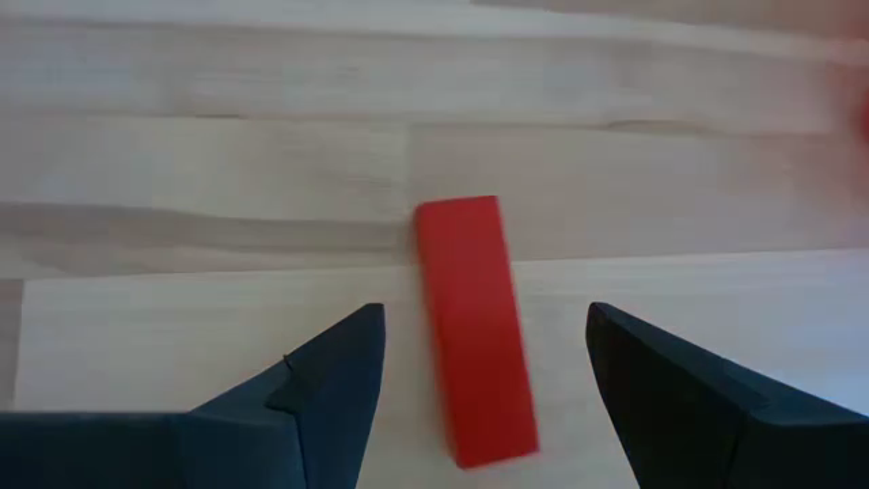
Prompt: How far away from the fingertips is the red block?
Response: Roughly 0.021 meters

